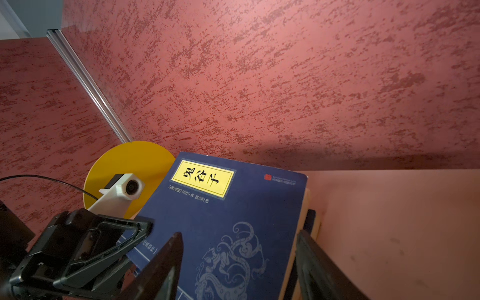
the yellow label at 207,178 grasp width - 0.028 metres
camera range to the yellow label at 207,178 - 0.190 metres
